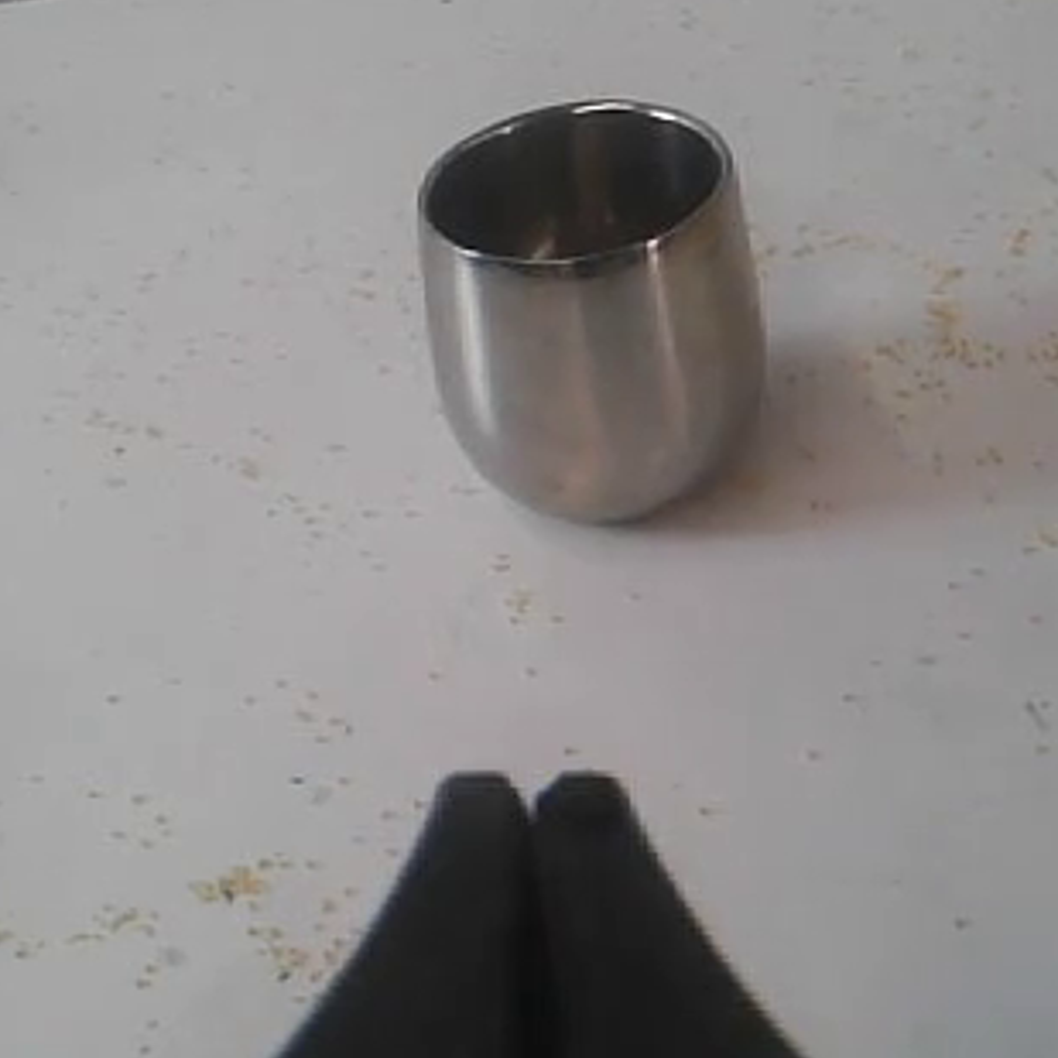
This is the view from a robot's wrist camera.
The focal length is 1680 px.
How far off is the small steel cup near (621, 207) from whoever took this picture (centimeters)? ~38.6 cm
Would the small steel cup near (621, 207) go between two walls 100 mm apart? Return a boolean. true
